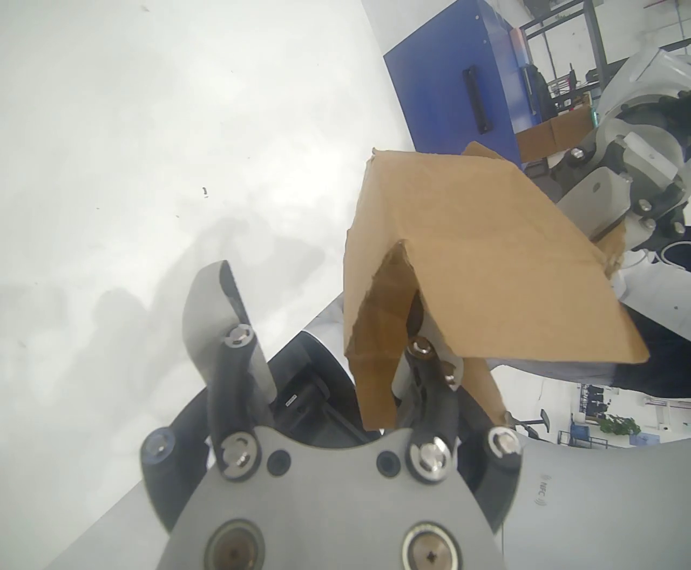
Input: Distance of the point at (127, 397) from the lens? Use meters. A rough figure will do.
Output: 0.23 m
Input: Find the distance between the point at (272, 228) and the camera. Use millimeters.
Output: 344 mm
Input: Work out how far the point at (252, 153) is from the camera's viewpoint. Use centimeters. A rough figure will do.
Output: 33 cm
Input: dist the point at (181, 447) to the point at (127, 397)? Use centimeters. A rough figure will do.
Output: 23 cm
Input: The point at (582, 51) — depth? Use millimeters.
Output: 3496 mm
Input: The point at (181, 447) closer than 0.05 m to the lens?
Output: no
